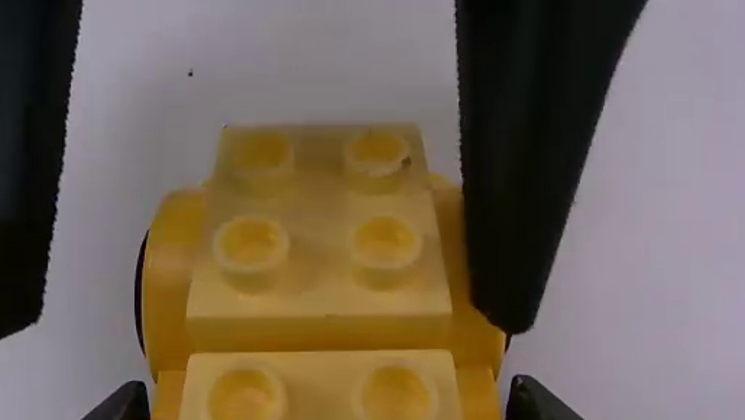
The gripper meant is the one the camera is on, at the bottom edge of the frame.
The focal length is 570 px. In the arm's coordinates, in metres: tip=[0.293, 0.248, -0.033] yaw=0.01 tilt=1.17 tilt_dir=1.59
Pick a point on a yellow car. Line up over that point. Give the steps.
Yellow car: at (320, 284)
Spot straight below the gripper: (331, 413)
Gap right in the picture ≈ -0.001 m
Gap up in the picture ≈ 0.003 m
Picture right, in the arm's axes = (cos(yaw), sin(yaw)) = (cos(0.01), sin(0.01)) = (1.000, 0.010)
Picture up, in the arm's axes = (-sin(yaw), cos(yaw)) = (-0.010, 1.000)
Move = gap right × picture right + gap up × picture up = -0.001 × (1.000, 0.010) + 0.003 × (-0.010, 1.000) = (-0.001, 0.003) m
Target = tip + move = (0.293, 0.248) + (-0.001, 0.003) = (0.292, 0.251) m
Length of the move = √((-0.001)² + 0.003²) = 0.003 m
Lined up before the move (within 0.02 m)? 0.003 < 0.02, so yes
